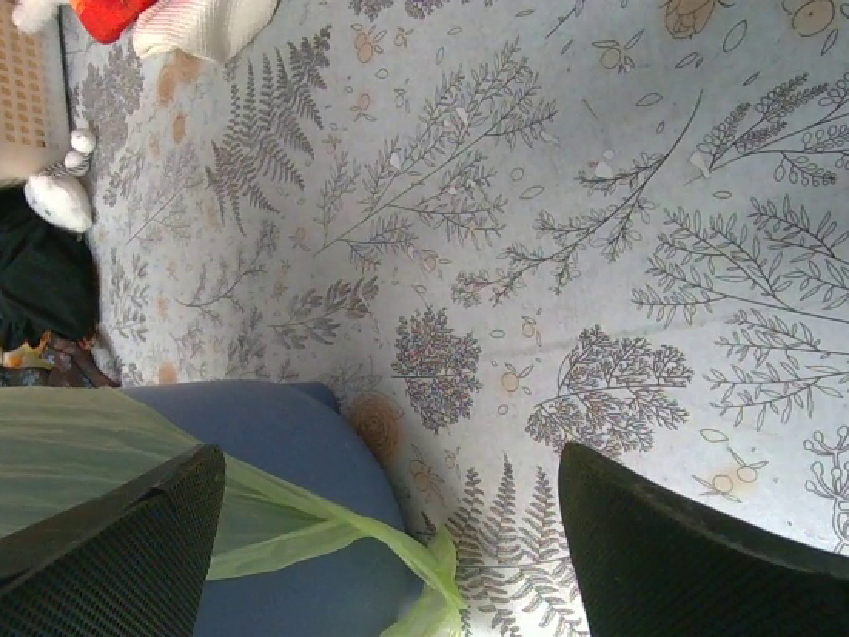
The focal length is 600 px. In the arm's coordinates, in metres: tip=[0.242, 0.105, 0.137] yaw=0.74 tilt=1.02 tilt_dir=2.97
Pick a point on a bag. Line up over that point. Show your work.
Bag: at (418, 617)
Where the gripper would land: (616, 391)
Offset right in the picture ≈ -0.071 m
Offset up in the picture ≈ -0.109 m
Picture right, in the arm's axes = (cos(yaw), sin(yaw)) = (cos(0.74), sin(0.74)) = (0.738, 0.674)
Picture up, in the arm's axes = (-sin(yaw), cos(yaw)) = (-0.674, 0.738)
Move = offset right × picture right + offset up × picture up = -0.071 × (0.738, 0.674) + (-0.109) × (-0.674, 0.738) = (0.021, -0.128) m
New position = tip + move = (0.242, 0.105) + (0.021, -0.128) = (0.263, -0.023) m
Length of the move = √(0.021² + (-0.128)²) = 0.130 m
Already lined up (within 0.02 m)? 0.130 ≥ 0.02, so no
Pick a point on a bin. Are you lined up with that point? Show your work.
Bin: at (279, 448)
Where the gripper would land: (616, 391)
Offset right in the picture ≈ -0.125 m
Offset up in the picture ≈ -0.032 m
Picture right, in the arm's axes = (cos(yaw), sin(yaw)) = (cos(0.74), sin(0.74)) = (0.738, 0.674)
Picture up, in the arm's axes = (-sin(yaw), cos(yaw)) = (-0.674, 0.738)
Move = offset right × picture right + offset up × picture up = -0.125 × (0.738, 0.674) + (-0.032) × (-0.674, 0.738) = (-0.071, -0.108) m
New position = tip + move = (0.242, 0.105) + (-0.071, -0.108) = (0.171, -0.003) m
Length of the move = √((-0.071)² + (-0.108)²) = 0.129 m
Lined up (within 0.02 m)? 0.129 ≥ 0.02, so no
